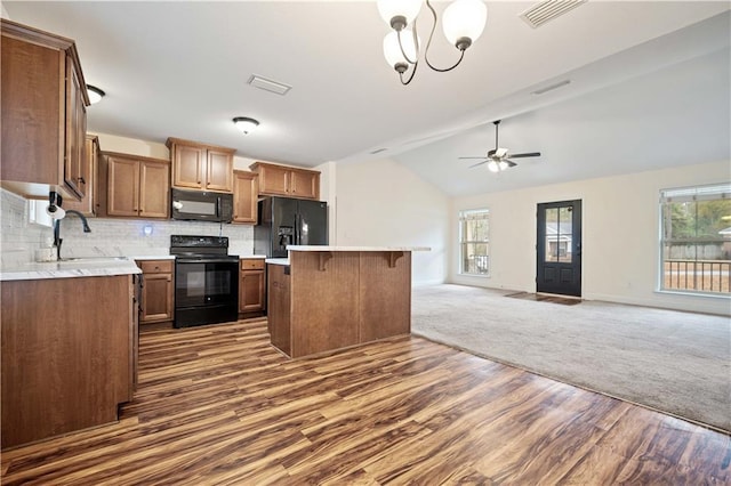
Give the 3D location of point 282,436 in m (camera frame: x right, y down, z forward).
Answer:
(-0.46, 1.08, 1.77)

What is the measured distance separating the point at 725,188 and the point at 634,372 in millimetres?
4714

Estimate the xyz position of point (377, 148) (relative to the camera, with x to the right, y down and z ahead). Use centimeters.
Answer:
(19, -151, 508)

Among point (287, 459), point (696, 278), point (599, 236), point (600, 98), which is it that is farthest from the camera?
point (599, 236)

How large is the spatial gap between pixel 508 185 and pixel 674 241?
10.4ft

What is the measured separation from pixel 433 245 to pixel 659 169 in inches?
190

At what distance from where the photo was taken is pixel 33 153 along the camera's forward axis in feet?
5.66

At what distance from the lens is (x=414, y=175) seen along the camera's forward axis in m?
8.45

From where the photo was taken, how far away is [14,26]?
165 cm

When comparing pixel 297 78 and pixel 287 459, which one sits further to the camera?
pixel 297 78

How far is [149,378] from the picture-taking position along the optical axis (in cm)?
252

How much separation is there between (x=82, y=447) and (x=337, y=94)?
10.4 ft

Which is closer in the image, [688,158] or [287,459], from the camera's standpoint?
[287,459]

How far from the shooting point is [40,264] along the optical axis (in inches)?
91.5

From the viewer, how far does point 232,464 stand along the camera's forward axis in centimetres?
154

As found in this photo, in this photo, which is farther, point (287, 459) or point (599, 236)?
point (599, 236)

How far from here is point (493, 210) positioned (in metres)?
8.20

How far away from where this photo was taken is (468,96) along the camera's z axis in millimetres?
3189

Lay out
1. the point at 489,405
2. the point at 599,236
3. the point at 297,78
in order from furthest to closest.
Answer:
the point at 599,236
the point at 297,78
the point at 489,405

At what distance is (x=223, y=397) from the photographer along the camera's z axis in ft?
7.26

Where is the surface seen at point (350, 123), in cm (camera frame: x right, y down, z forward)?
(-19, -148, 392)

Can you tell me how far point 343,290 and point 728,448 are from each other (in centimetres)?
276

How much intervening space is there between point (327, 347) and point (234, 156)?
3.62 metres
